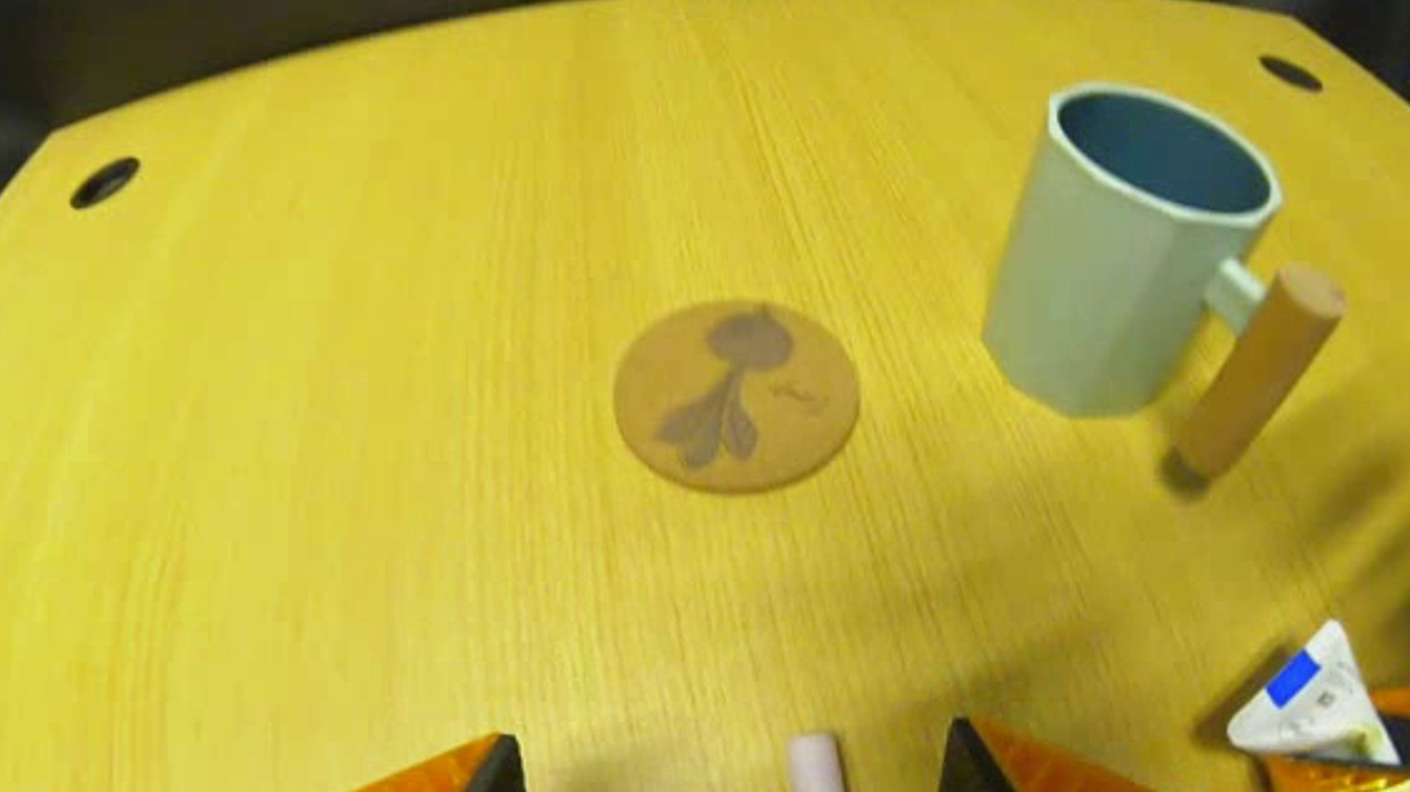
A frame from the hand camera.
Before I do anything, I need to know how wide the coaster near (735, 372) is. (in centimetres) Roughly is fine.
~8 centimetres
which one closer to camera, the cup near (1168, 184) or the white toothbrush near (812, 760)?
the white toothbrush
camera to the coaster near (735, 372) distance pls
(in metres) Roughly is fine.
~0.28 metres
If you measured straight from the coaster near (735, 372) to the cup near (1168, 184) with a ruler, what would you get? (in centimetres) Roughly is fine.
~18 centimetres
